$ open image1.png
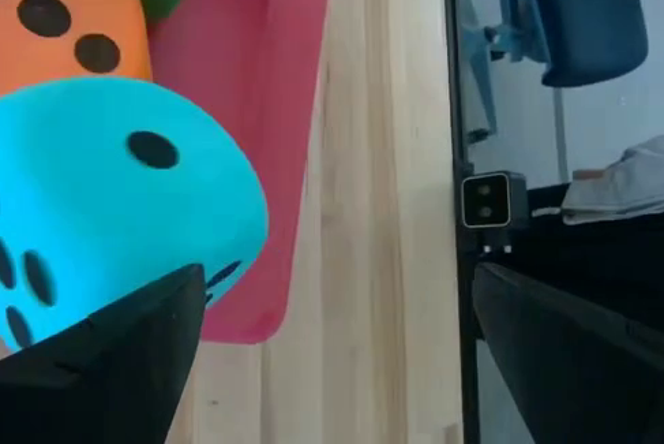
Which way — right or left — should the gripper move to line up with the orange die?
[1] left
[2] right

[1] left

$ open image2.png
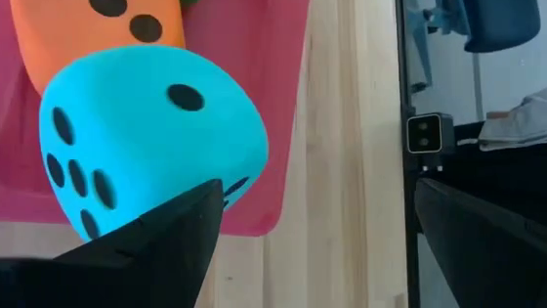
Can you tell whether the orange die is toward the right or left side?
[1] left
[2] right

[1] left

